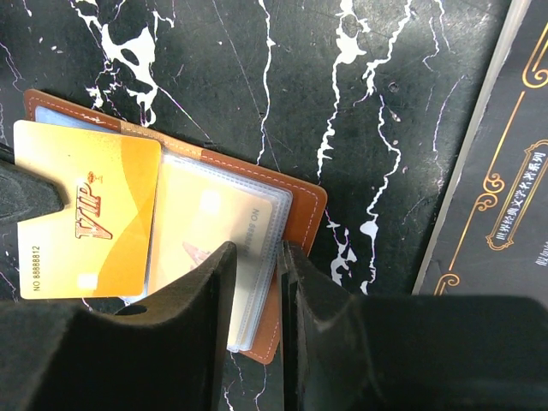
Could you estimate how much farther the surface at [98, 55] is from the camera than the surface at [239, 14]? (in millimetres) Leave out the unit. 26
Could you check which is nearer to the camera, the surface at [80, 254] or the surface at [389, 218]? surface at [389, 218]
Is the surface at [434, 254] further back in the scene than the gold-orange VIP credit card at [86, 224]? no
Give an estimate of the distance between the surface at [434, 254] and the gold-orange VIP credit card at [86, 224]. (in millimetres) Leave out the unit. 148
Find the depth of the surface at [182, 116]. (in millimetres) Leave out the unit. 148
